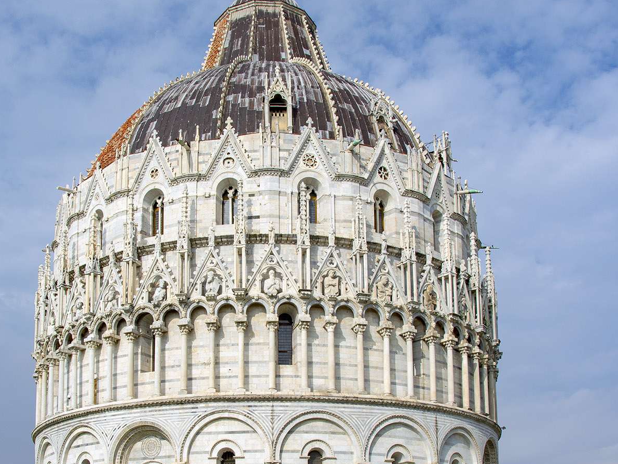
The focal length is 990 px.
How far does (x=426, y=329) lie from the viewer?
40427 millimetres

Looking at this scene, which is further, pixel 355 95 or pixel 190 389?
pixel 355 95

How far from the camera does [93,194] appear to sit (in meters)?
43.9

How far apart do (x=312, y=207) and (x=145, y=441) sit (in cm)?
1162

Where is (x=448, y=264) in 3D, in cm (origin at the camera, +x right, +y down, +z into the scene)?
(591, 139, 4220)

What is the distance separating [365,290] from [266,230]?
4592 millimetres

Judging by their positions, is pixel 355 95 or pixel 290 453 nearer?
pixel 290 453

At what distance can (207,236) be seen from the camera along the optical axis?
1568 inches

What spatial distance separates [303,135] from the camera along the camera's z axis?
41.4 metres

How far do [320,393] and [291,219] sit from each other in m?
7.20

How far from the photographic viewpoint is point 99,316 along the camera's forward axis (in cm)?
3985

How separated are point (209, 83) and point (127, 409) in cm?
1576

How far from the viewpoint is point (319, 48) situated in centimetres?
5383

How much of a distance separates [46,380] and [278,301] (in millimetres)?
12720

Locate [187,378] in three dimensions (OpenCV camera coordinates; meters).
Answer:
(-4.63, 5.58, 37.52)

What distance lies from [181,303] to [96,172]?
9.18m

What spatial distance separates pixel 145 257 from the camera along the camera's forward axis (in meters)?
40.4

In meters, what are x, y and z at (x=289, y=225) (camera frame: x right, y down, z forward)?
(-0.79, -0.27, 39.86)

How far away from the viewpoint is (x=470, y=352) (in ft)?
138

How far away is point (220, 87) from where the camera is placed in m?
44.7
